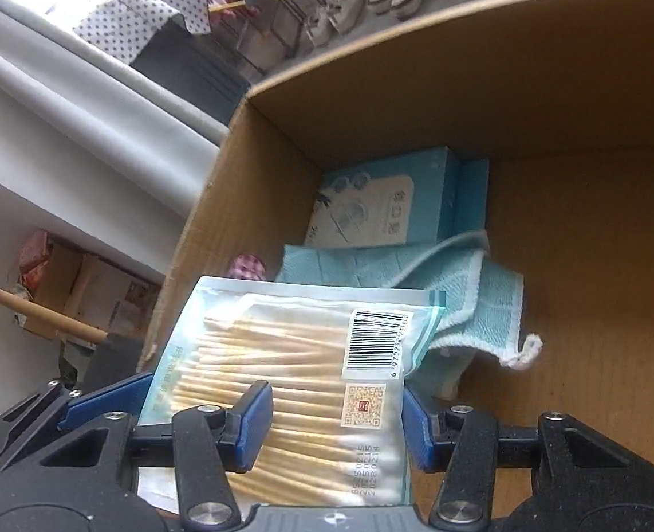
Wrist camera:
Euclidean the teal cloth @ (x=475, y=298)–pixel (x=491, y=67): 11.5 cm
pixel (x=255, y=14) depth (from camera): 170.3 cm
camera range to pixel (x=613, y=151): 20.0 cm
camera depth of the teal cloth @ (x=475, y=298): 19.1 cm
